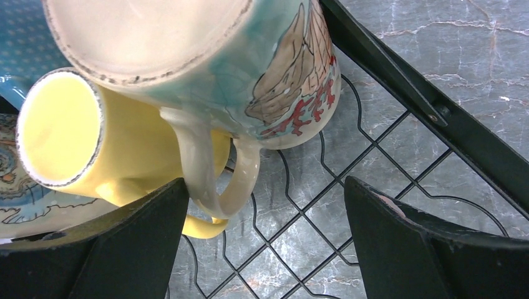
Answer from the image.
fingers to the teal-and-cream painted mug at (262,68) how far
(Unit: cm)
It's 8.2 cm.
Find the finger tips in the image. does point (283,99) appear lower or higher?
In the image, point (283,99) appears higher than the finger tips.
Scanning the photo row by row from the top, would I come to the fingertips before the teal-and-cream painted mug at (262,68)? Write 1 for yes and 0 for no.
0.
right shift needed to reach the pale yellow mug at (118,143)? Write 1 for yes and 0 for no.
0
